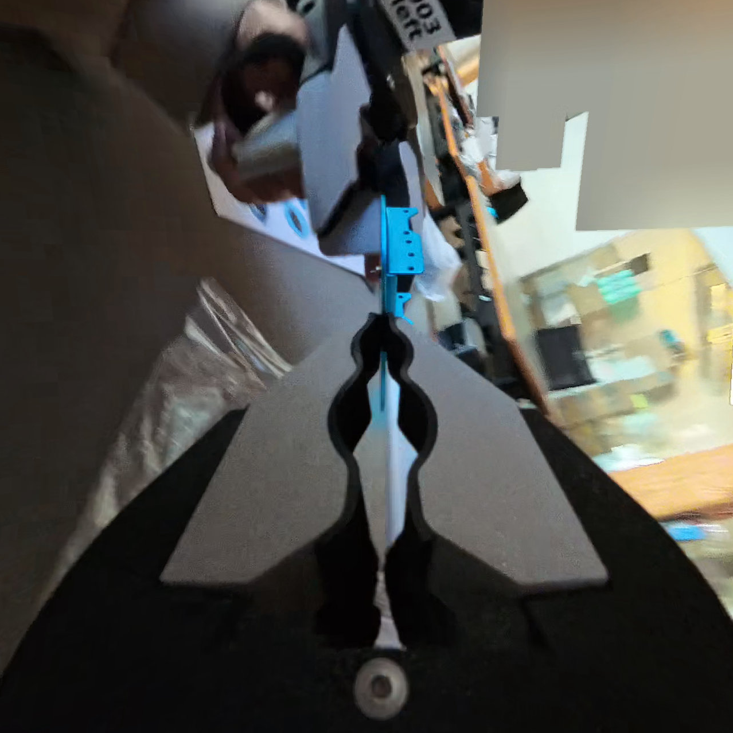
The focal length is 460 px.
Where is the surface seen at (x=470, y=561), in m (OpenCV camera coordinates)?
(0.015, 0.028, 0.066)

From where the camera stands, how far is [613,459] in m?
4.049

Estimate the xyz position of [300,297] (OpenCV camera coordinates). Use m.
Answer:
(-0.059, -0.065, 0.437)

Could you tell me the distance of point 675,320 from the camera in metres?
4.436

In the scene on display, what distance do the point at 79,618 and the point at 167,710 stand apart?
0.021 m

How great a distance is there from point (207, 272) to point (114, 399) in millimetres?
128

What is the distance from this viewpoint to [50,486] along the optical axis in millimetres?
203

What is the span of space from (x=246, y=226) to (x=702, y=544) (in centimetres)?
411.6

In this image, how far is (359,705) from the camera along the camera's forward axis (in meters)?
0.049

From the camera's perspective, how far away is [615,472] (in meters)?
2.480

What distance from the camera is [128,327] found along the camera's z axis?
264 millimetres

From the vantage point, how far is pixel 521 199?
401.8 cm

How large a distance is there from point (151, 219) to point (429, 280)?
512 millimetres

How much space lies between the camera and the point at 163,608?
0.205ft

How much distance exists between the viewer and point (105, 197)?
0.282 metres

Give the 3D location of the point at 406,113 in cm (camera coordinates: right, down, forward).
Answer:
(2.3, -13.6, 24.8)
